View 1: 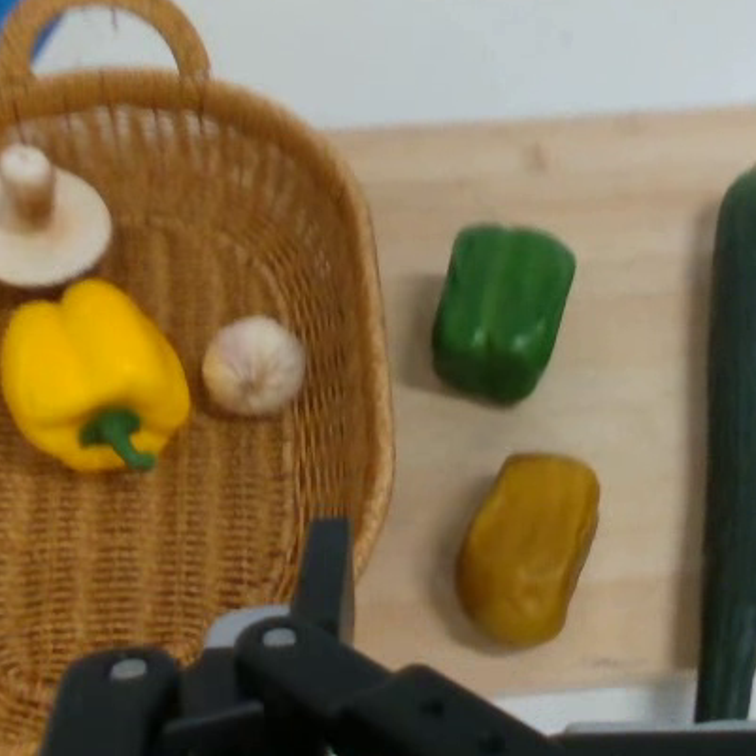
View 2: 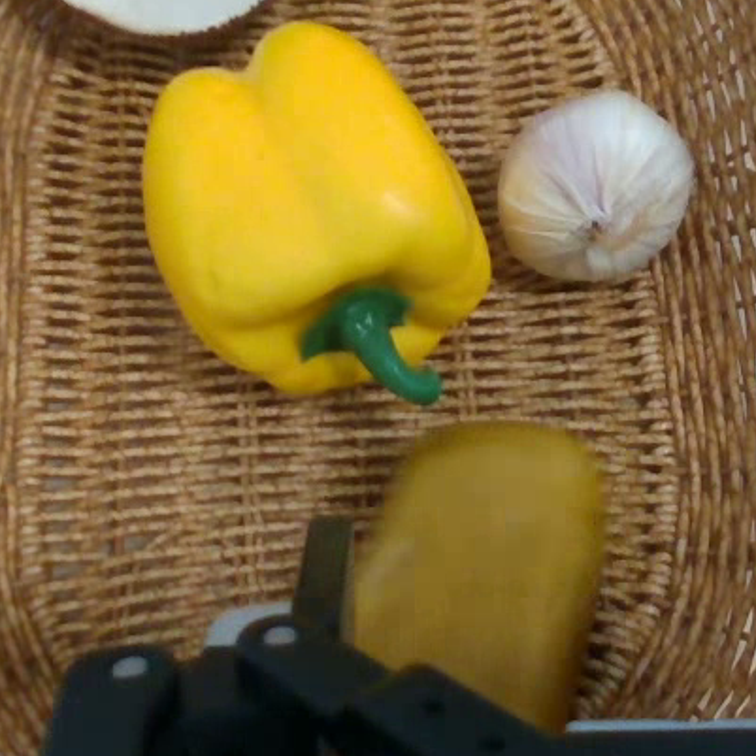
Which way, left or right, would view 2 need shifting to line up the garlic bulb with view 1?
left
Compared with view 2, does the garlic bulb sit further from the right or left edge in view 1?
right
